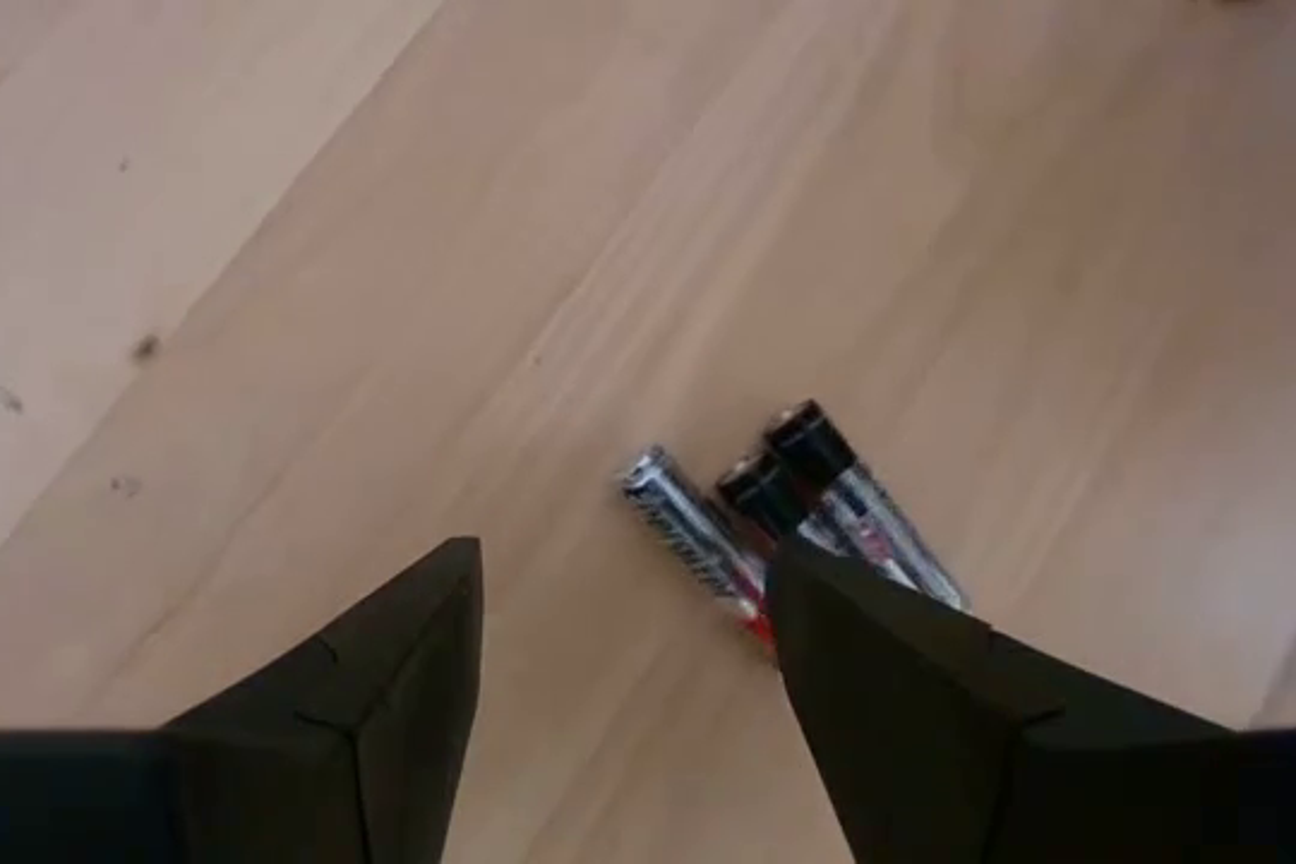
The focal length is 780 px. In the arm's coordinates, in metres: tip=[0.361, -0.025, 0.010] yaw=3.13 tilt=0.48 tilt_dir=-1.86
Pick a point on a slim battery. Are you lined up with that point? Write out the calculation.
Slim battery: at (757, 490)
Going straight down, the gripper lands at: (602, 569)
Gap right in the image ≈ 0.024 m
Gap up in the image ≈ 0.012 m
Image right, in the arm's axes = (cos(yaw), sin(yaw)) = (cos(3.13), sin(3.13)) = (-1.000, 0.012)
Image up, in the arm's axes = (-sin(yaw), cos(yaw)) = (-0.012, -1.000)
Move = gap right × image right + gap up × image up = 0.024 × (-1.000, 0.012) + 0.012 × (-0.012, -1.000) = (-0.024, -0.012) m
Goal = tip + move = (0.361, -0.025) + (-0.024, -0.012) = (0.337, -0.037) m
Length of the move = √((-0.024)² + (-0.012)²) = 0.027 m
Lined up (within 0.02 m)? 0.027 ≥ 0.02, so no
